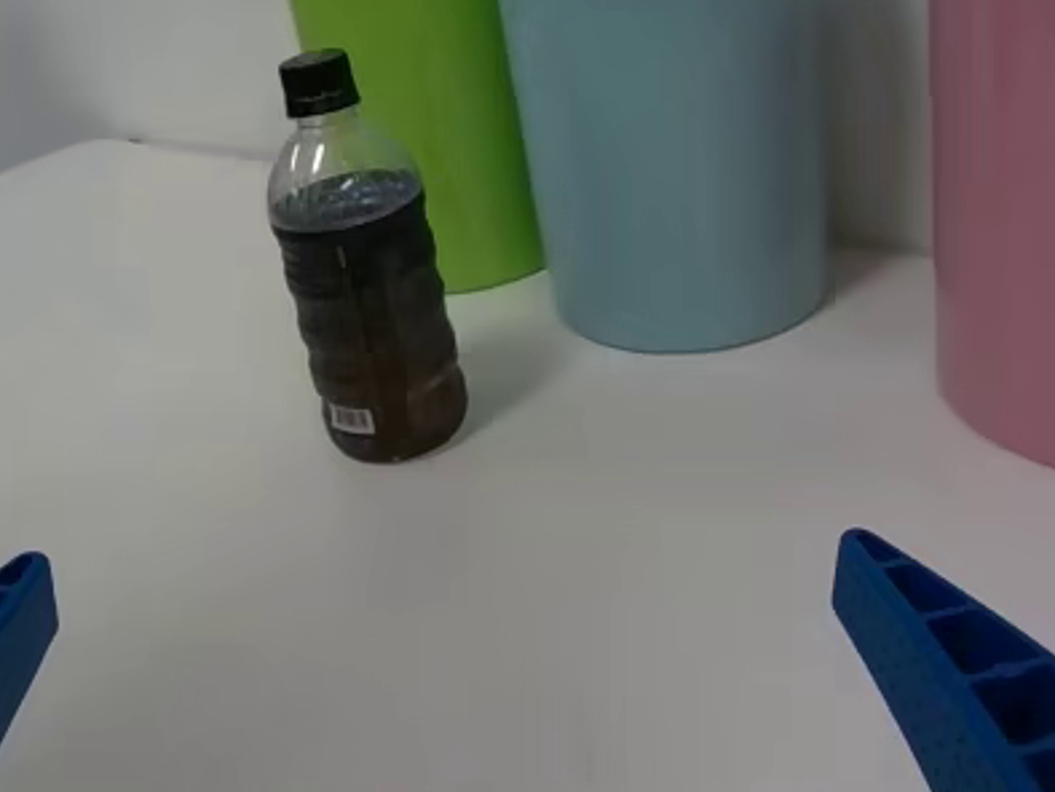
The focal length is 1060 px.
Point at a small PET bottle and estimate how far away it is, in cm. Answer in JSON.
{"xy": [365, 276], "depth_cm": 44.2}
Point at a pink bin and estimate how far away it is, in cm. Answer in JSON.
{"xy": [1018, 135], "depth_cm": 35.6}
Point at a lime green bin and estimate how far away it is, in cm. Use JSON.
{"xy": [408, 68], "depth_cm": 56.6}
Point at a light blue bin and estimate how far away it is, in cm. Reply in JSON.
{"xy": [670, 94], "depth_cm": 46.3}
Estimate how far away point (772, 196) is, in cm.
49.3
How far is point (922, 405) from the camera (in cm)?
44.8
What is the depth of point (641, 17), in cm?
44.8
